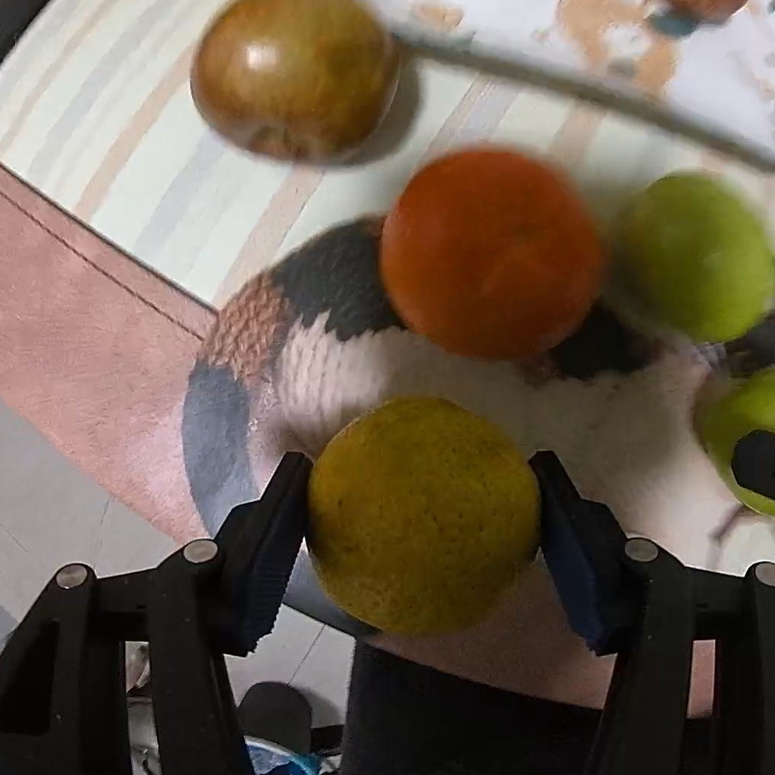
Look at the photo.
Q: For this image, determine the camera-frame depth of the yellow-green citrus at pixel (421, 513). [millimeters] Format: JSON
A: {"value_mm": 85}
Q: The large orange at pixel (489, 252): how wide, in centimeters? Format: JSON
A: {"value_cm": 6.1}
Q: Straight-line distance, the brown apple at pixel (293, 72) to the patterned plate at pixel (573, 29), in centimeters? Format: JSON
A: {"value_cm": 13.3}
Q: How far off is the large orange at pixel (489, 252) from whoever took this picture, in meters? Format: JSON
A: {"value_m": 0.111}
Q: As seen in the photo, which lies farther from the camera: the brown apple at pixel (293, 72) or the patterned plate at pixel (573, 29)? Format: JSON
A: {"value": "patterned plate"}
